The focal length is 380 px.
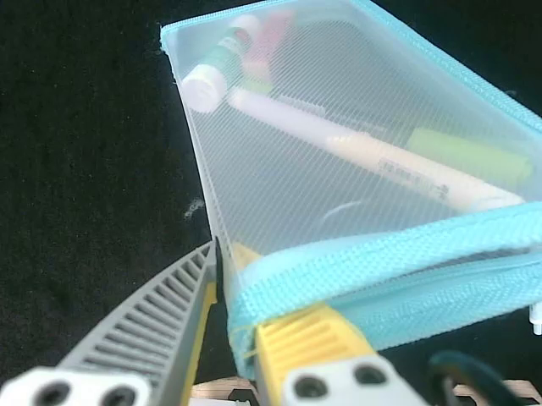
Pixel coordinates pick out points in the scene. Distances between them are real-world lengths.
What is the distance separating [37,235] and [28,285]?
0.037 m

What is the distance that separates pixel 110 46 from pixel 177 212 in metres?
0.118

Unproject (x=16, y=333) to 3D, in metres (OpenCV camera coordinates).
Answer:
(-0.176, 0.098, 0.277)

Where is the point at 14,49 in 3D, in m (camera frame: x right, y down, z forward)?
(-0.161, -0.097, 0.251)

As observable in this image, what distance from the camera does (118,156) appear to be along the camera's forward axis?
0.264 metres

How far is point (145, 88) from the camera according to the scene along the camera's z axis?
0.847ft

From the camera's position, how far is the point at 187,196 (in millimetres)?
269

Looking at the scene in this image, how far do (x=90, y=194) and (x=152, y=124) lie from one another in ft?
0.211

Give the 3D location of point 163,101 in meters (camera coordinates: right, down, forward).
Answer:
(-0.066, -0.065, 0.259)

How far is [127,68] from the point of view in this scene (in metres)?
0.257

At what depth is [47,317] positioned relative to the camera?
0.276 metres

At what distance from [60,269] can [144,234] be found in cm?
6.4

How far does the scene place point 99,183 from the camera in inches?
10.45

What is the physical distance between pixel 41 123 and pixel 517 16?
0.327 m

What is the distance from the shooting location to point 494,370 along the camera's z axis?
0.980 ft

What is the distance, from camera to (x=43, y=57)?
0.833 feet

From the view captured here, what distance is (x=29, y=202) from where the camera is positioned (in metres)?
0.265

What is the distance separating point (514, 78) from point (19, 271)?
0.370 meters
